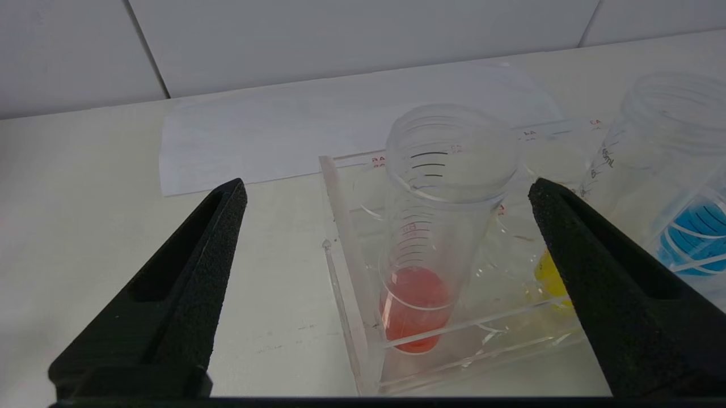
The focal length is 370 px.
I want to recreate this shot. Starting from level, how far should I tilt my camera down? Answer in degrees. 51 deg
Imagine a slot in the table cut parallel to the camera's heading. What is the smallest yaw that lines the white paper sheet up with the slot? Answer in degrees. 73 deg
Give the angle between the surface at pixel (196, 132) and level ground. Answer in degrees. 3 deg
